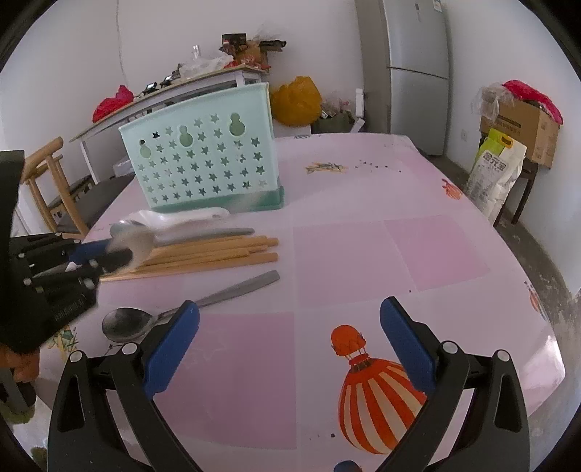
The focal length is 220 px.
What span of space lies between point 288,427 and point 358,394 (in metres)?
0.045

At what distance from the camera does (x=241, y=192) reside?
251mm

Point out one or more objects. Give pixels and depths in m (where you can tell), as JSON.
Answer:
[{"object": "blurred white rice spoon", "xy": [134, 243], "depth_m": 0.165}, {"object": "fridge", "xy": [417, 66]}, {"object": "cardboard box", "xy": [520, 122]}, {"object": "chopsticks", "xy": [218, 249], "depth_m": 0.212}, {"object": "pink tablecloth", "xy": [362, 255], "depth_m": 0.192}, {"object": "holder", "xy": [203, 163], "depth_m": 0.226}]

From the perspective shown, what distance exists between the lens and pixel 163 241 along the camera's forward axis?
0.235 metres

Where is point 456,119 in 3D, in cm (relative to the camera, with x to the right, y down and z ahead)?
(143.8, -102.3, 128.3)

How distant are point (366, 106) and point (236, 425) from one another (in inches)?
88.55

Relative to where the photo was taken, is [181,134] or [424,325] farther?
[181,134]

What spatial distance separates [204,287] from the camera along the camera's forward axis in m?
0.182

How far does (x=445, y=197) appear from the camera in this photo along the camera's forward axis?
0.813ft

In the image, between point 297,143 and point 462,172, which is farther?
point 462,172

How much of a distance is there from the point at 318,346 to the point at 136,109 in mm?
1229

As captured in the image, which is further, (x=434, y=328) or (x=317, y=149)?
(x=317, y=149)

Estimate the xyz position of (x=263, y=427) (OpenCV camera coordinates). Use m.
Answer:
(-0.014, 0.107, 0.094)

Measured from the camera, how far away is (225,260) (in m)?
0.202

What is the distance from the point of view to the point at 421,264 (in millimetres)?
173

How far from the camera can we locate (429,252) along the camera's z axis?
18.2cm

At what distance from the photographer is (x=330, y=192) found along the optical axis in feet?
0.921

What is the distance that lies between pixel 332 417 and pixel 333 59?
7.593 ft
